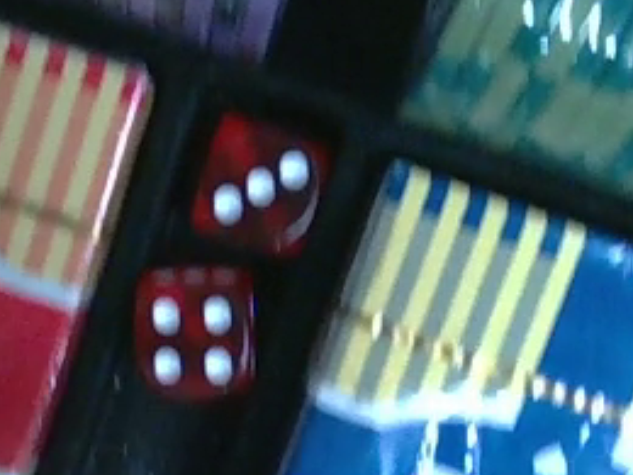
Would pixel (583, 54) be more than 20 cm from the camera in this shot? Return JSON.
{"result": false}
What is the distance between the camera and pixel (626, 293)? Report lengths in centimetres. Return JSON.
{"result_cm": 12.5}
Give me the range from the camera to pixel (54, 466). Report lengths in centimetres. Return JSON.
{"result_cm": 13.1}
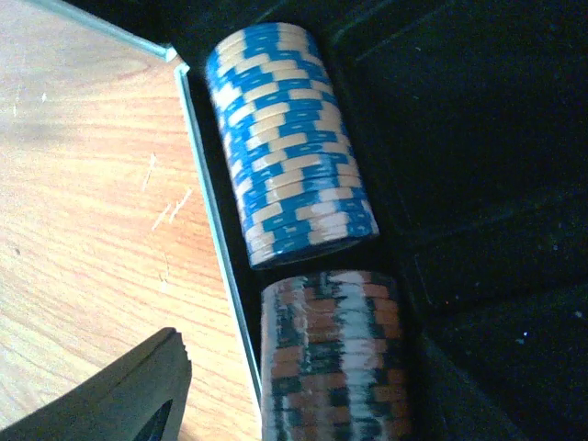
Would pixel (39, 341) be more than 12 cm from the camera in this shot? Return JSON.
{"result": true}
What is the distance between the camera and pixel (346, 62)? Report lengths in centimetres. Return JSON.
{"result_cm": 12.0}
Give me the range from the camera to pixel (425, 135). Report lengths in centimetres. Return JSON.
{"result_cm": 11.2}
